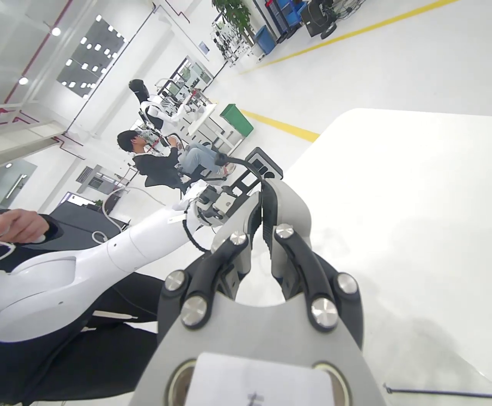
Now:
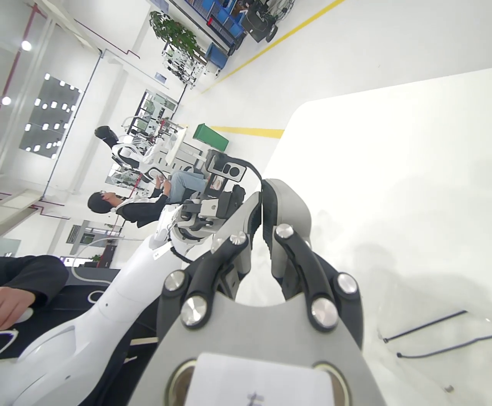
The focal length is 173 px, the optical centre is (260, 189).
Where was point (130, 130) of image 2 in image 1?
[161, 92]
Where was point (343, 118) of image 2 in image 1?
[397, 136]
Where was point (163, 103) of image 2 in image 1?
[200, 74]
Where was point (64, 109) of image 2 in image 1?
[106, 54]
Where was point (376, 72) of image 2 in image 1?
[429, 99]
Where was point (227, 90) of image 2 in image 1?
[266, 77]
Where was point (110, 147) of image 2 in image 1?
[140, 101]
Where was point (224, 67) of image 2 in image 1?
[270, 53]
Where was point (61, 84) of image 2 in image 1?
[110, 28]
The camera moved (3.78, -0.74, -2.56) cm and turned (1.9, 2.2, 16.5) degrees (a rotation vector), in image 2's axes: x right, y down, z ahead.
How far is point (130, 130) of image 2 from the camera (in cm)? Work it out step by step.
In image 1: (161, 92)
Lens distortion: small
Corrected for the turn = (161, 92) rotated by (-1.9, -2.2, -16.5) degrees = (130, 130)
Parallax in x = 130 - 130 = 0 px, too small to triangulate
Depth by eye: about 506.9 cm
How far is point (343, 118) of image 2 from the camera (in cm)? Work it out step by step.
In image 1: (397, 136)
Lens distortion: small
Corrected for the turn = (397, 136) rotated by (-1.9, -2.2, -16.5) degrees = (366, 109)
Parallax in x = 366 - 343 = 23 px
Pixels from centre = 366 - 260 = 106 px
Depth = (focal length * move right - pixels from centre * move ahead) / parallax = (173 * 3.78 - 106 * (-2.56)) / 23 = (653.94 - (-271.36)) / 23 = 925.3 / 23 = 40.2 cm
